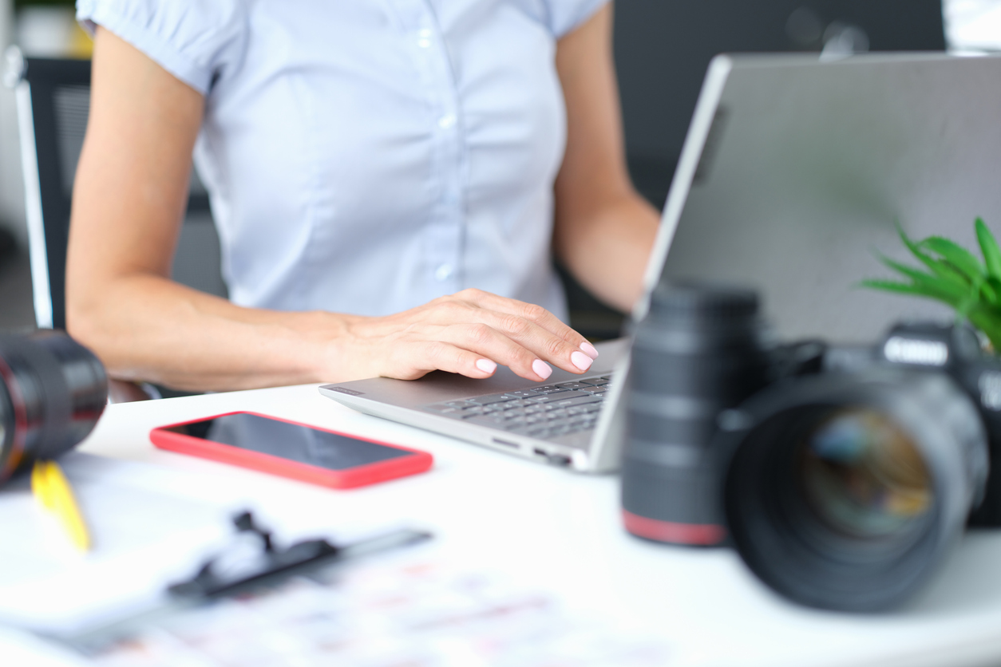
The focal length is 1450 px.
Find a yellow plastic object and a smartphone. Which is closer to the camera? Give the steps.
Yellow plastic object: pixel (59, 501), depth: about 59.9 cm
Smartphone: pixel (291, 450), depth: about 67.8 cm
Compare the depths: 59.9 < 67.8
Closer: yellow plastic object
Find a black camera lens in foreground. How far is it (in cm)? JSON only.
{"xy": [852, 483], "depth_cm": 53.6}
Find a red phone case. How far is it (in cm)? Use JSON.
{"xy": [291, 466], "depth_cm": 65.3}
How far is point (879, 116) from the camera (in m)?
0.62
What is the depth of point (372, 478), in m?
0.65
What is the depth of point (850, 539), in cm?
52.1
